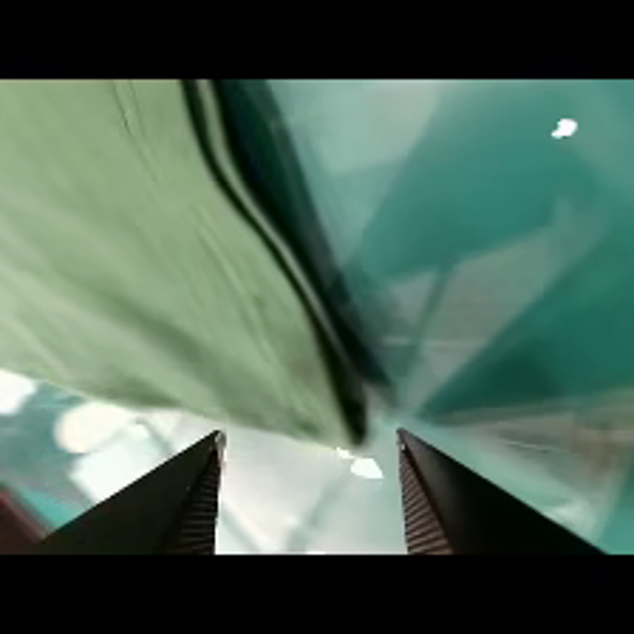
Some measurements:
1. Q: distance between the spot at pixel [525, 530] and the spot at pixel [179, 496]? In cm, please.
They're about 6.3 centimetres apart.
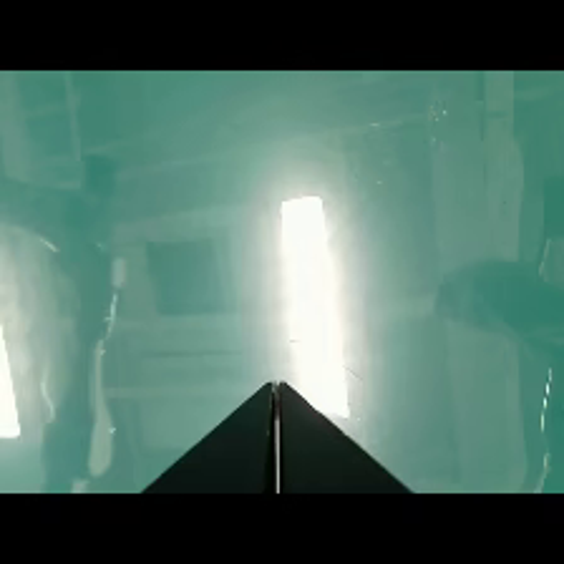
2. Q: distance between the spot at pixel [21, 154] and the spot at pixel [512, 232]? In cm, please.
They're about 28.8 centimetres apart.
